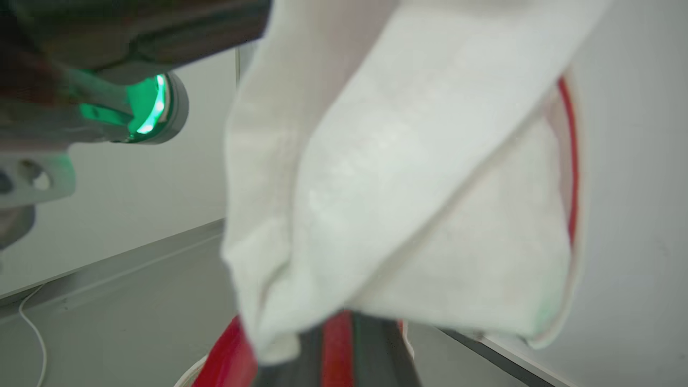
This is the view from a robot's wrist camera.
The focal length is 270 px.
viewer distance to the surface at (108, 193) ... 634 millimeters
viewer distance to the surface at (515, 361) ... 617 millimeters
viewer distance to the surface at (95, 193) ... 612 millimeters
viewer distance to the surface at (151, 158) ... 675 millimeters
